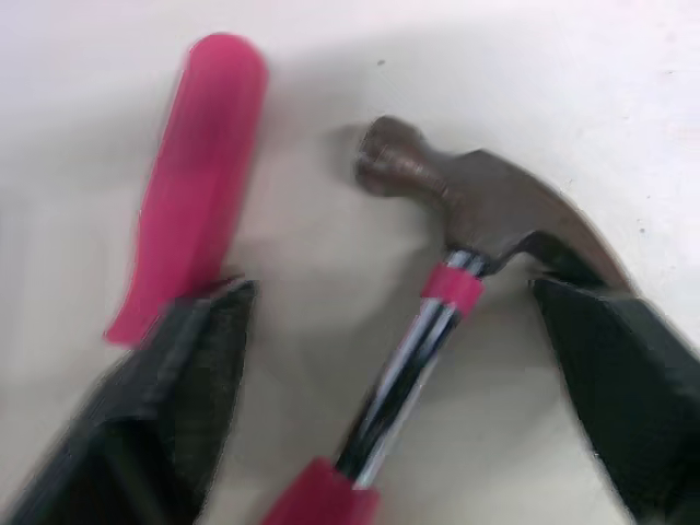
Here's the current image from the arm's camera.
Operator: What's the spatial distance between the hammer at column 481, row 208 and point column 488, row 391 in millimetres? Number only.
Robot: 40
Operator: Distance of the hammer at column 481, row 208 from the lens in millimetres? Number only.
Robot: 88
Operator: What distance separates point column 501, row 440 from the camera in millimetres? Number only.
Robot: 89
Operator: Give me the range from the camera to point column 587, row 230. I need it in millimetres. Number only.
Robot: 88
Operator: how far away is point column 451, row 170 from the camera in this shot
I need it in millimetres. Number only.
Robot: 91
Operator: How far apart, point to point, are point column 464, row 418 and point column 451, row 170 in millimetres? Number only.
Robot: 53
